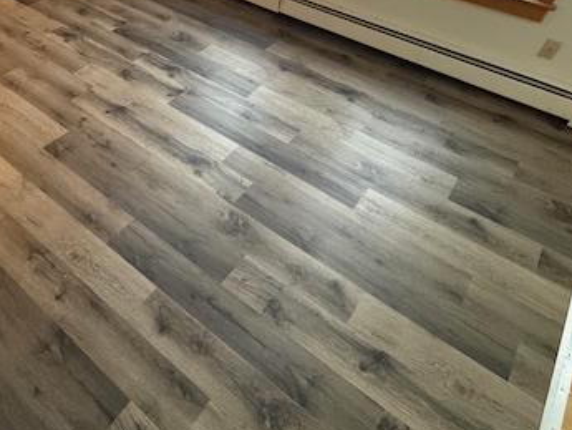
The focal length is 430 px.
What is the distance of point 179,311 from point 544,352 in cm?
122

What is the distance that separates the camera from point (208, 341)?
146cm

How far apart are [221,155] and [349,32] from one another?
1370 millimetres

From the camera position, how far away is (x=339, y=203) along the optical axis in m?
1.93

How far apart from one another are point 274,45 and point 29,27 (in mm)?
1580

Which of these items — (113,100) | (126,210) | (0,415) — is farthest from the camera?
(113,100)

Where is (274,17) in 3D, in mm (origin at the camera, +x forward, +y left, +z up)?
(2843, 87, 1381)

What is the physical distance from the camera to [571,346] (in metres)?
1.75

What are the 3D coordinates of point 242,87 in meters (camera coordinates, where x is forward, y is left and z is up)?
(2.31, 0.25, 0.72)

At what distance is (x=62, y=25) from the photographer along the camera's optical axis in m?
2.38

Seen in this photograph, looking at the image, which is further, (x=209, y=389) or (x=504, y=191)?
(x=504, y=191)

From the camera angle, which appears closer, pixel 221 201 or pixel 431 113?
pixel 221 201

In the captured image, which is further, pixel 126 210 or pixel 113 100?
pixel 113 100

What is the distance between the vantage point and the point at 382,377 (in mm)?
1531

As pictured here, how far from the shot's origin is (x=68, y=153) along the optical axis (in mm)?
1793

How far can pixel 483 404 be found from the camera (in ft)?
5.13

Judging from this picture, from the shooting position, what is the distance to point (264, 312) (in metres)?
1.56

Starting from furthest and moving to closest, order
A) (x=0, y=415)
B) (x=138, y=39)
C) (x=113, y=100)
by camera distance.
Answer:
1. (x=138, y=39)
2. (x=113, y=100)
3. (x=0, y=415)

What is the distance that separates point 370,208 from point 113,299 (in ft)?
3.66

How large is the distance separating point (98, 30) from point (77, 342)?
197cm

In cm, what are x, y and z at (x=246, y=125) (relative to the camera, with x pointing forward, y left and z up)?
(213, 21, 46)

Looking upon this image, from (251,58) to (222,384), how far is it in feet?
6.00

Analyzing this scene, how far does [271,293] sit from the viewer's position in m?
1.61
